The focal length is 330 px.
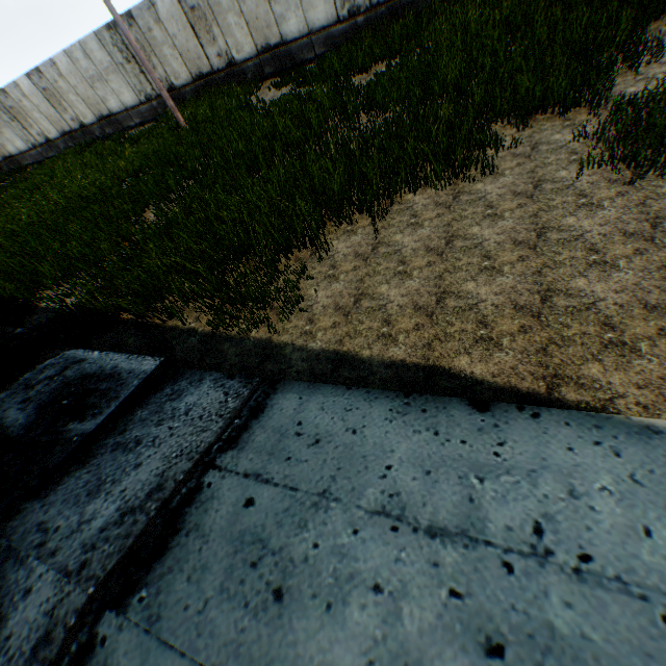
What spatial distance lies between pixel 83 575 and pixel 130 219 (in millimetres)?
8163

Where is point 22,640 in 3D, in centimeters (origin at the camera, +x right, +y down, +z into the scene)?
(-210, 207, 225)

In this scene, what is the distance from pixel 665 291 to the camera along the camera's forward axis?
9.67 feet

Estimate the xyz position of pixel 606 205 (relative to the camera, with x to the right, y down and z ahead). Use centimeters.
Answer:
(310, -145, 378)

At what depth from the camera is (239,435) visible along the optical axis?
3.21m

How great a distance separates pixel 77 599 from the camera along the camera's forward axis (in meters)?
2.29

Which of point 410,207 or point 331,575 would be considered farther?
point 410,207

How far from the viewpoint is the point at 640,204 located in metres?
3.63

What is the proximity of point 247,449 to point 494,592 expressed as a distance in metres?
2.11

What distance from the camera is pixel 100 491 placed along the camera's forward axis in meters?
3.03

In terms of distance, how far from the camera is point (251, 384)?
3848mm

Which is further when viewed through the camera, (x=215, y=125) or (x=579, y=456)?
(x=215, y=125)

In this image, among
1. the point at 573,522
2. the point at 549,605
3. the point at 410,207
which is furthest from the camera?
the point at 410,207

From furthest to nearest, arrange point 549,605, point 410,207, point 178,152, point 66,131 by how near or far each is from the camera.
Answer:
point 66,131
point 178,152
point 410,207
point 549,605

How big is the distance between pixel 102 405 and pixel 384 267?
3.87 metres

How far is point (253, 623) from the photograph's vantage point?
193cm

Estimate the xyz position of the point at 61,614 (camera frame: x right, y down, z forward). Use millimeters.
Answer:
(-1844, 1915, 2266)

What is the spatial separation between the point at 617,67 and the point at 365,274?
555 centimetres

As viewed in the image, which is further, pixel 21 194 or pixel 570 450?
pixel 21 194

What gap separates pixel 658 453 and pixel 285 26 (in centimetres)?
1677

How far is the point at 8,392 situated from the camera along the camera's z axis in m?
4.84

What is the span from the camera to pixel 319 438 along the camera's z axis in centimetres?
296

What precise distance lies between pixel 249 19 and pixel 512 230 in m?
15.0
